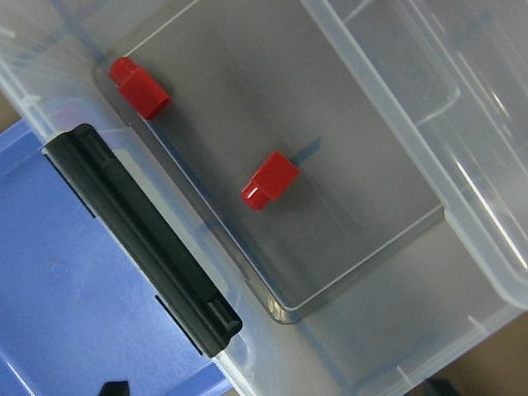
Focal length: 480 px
I need the length of the red block located at (143, 93). Give it in metres. No need to be exact. Leave out the unit.
0.06
If I'm looking through this camera, how far away is the red block located at (143, 93)? Give it in metres. No need to be exact. Leave out the unit.
0.44
What's the actual width across the red block located at (143, 93)? Give it in metres. No need to be exact. Leave out the unit.
0.03
